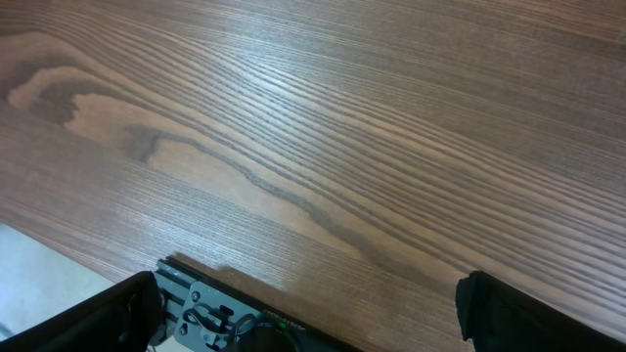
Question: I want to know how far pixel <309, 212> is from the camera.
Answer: About 32.8 centimetres.

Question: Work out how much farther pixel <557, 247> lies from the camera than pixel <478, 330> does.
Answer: About 19.6 centimetres.

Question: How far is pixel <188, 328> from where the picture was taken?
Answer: About 32.0 centimetres.

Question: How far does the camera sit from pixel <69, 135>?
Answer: About 38.6 centimetres.

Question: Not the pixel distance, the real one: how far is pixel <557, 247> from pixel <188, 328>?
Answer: About 36.1 centimetres.

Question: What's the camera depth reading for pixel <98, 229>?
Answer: About 37.4 centimetres.

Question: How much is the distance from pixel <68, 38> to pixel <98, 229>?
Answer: About 24.1 centimetres.

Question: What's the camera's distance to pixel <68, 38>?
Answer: About 39.2 centimetres.

